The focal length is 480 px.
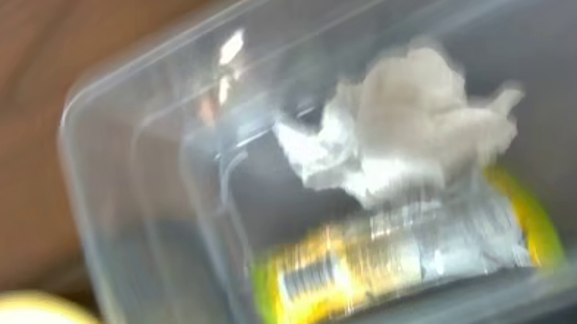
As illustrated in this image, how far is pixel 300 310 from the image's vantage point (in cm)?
22.0

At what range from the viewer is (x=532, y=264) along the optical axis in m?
0.204

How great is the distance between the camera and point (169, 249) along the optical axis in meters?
0.282

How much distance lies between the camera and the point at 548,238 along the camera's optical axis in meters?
0.202

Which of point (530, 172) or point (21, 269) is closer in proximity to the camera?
point (530, 172)

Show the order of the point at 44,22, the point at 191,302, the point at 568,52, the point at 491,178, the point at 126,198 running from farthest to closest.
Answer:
the point at 44,22
the point at 126,198
the point at 191,302
the point at 568,52
the point at 491,178

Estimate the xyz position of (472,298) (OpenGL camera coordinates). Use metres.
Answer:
(0.090, -0.067, -0.225)

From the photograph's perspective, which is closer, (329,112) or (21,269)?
(329,112)

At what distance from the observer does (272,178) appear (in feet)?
0.861

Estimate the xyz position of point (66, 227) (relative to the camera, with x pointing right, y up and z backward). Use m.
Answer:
(-0.142, -0.043, -0.310)

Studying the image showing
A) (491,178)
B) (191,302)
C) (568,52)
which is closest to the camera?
(491,178)

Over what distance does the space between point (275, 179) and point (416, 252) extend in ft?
0.301

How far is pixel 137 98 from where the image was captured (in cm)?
31.1

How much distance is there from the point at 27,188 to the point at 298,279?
21.1cm

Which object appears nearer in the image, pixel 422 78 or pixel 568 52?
pixel 422 78

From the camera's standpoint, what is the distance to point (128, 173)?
304mm

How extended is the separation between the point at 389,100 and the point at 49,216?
0.764 feet

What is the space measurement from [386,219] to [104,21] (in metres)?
0.234

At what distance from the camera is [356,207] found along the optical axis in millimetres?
244

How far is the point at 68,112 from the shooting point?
0.325m

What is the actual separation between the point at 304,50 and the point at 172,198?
0.382ft

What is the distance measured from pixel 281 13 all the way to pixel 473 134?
0.459 ft

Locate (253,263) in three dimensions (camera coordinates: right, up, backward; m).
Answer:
(-0.019, -0.055, -0.256)
